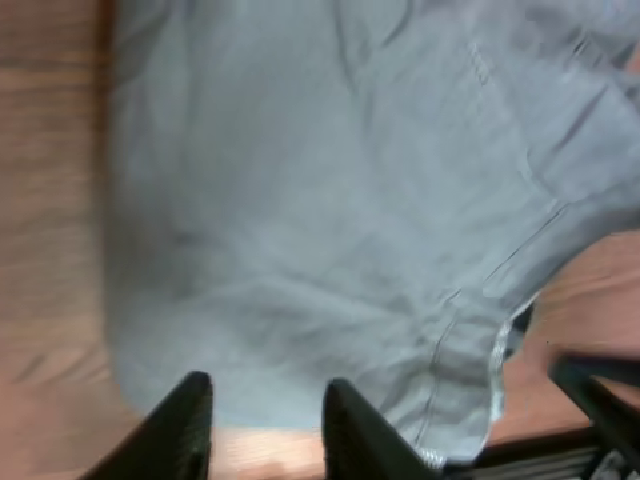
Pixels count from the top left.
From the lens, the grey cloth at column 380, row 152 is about 222 mm away.
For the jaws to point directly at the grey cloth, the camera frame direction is up.
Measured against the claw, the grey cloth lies right.
